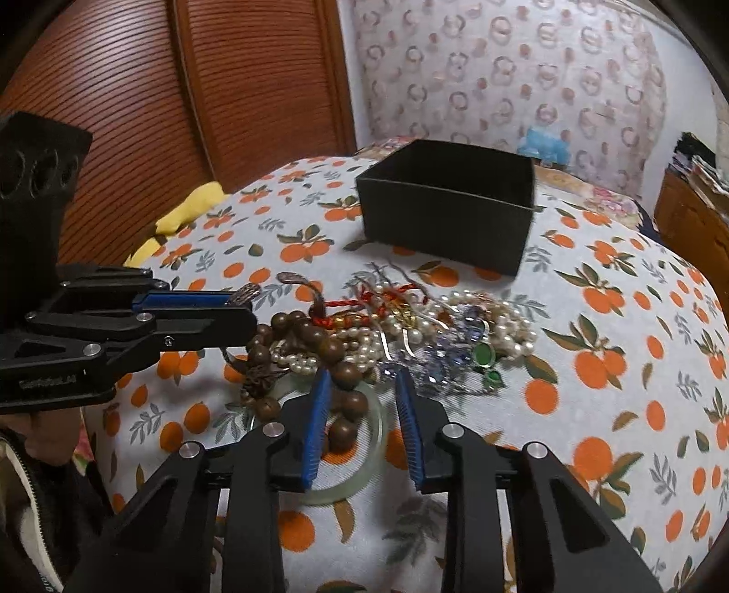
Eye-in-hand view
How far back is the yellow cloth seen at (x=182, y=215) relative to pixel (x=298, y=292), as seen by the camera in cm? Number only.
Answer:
33.7
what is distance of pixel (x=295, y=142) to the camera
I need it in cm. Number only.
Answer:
101.0
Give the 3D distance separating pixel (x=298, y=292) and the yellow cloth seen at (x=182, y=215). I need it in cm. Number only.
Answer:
54.8
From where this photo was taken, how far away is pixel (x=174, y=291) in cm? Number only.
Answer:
11.0
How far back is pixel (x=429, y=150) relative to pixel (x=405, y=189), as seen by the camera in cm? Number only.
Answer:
8.0
